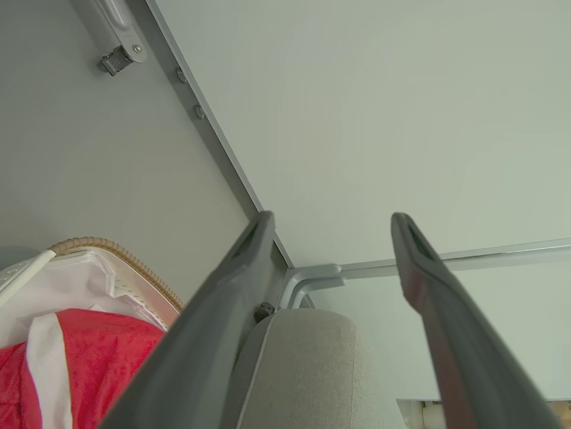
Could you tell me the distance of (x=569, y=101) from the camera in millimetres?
471

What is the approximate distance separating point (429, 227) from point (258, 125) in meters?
0.529

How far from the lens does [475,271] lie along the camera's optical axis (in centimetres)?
80.8

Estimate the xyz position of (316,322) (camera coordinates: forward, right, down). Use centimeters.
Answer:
(70.2, 7.6, 25.9)

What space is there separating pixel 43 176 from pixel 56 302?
0.191 metres

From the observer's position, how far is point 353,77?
0.578 m

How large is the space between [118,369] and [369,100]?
2.030 feet

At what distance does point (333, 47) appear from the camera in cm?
55.3

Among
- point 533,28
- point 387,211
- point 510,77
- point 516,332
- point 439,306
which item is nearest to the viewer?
point 439,306

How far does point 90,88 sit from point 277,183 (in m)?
0.437

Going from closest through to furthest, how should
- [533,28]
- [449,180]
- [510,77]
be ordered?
[533,28], [510,77], [449,180]

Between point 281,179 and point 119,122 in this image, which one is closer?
point 119,122

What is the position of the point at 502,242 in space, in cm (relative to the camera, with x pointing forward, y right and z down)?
(73.0, 60.5, 8.0)

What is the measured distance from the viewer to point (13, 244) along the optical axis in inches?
16.51

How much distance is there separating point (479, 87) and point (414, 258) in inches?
24.38

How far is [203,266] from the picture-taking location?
0.728 m

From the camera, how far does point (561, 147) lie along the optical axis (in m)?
0.525

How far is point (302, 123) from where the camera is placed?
669 millimetres

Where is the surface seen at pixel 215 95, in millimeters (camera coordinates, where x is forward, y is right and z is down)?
(680, -159, -276)

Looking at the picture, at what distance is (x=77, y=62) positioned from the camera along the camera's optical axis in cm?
52.4

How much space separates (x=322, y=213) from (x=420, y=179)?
0.923ft

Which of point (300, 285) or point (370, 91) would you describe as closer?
point (370, 91)
